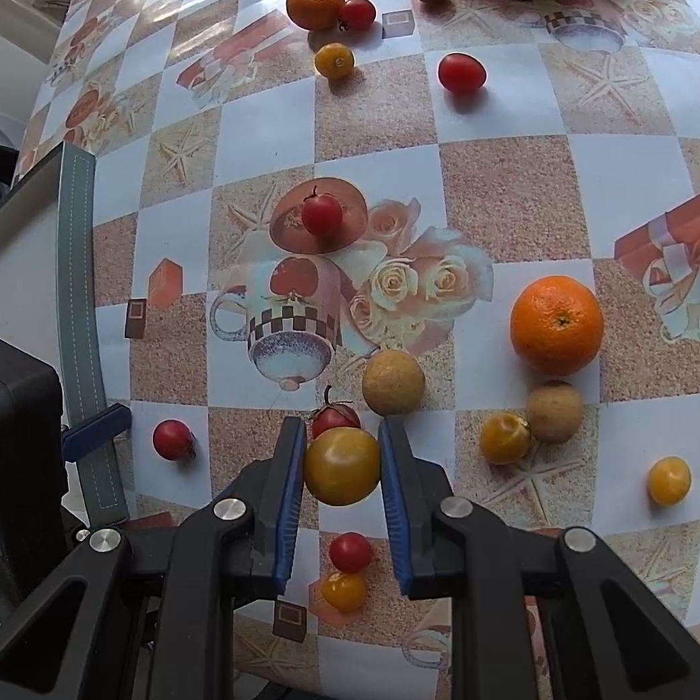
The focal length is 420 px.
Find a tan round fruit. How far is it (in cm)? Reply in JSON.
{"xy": [392, 384], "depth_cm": 16.2}
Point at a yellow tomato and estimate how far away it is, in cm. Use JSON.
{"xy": [343, 591], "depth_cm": 16.6}
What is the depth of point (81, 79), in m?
0.319
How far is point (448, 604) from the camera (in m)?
0.162
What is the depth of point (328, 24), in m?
0.208
